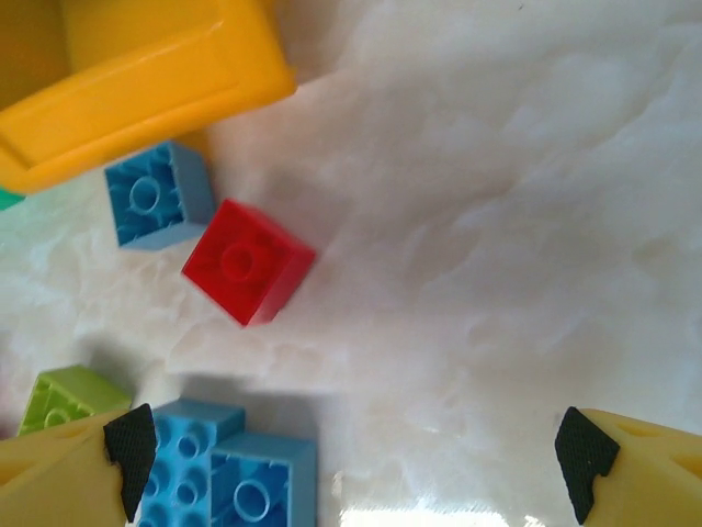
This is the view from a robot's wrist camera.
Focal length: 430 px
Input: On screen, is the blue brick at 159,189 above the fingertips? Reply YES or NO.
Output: YES.
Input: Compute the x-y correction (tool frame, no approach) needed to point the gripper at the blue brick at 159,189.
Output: Left by 70 mm, up by 30 mm.
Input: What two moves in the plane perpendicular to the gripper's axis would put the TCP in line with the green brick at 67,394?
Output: Left by 110 mm, down by 43 mm.
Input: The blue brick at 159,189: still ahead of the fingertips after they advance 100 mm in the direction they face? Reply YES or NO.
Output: NO.
